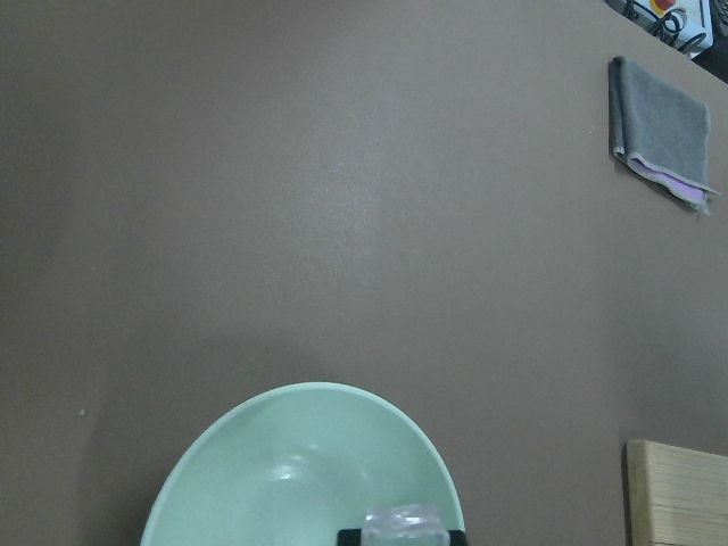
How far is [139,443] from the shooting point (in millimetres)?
240

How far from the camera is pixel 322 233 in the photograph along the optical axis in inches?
12.38

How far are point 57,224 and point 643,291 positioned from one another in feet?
1.361

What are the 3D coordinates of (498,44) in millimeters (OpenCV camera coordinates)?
(112, -193, 441)

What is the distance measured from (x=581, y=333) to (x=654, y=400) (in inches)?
3.19

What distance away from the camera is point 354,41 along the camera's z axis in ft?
1.216

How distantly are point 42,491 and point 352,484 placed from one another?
0.136 m

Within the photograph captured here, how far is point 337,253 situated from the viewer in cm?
31.5

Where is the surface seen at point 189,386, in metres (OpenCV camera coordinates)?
(-0.085, 0.053, 0.257)

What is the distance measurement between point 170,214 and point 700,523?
1.299 ft

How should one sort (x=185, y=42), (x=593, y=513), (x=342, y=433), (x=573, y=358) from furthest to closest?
1. (x=573, y=358)
2. (x=593, y=513)
3. (x=185, y=42)
4. (x=342, y=433)

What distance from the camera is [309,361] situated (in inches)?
11.34

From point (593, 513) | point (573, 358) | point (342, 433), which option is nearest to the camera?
point (342, 433)

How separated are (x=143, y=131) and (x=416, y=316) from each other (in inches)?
7.39

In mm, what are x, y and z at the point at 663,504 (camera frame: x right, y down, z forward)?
(198, 151, 349)

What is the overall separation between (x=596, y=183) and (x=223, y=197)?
1.028ft

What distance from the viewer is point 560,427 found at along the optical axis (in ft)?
1.150

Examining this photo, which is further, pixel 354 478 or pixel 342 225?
pixel 342 225

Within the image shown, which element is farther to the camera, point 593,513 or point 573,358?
point 573,358

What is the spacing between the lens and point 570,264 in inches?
15.78

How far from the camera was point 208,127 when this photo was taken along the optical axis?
30.2 centimetres

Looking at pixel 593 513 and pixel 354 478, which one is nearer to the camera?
pixel 354 478

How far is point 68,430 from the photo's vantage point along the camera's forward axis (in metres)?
0.230
